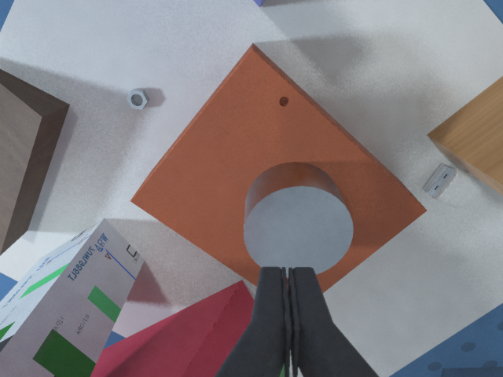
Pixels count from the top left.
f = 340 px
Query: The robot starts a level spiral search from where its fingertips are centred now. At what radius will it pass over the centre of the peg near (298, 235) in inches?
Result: 0.5
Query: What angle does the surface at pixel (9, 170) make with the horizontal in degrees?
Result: 24
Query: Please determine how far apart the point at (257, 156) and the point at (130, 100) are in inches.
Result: 3.0
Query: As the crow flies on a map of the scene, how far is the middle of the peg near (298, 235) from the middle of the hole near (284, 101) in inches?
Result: 2.1
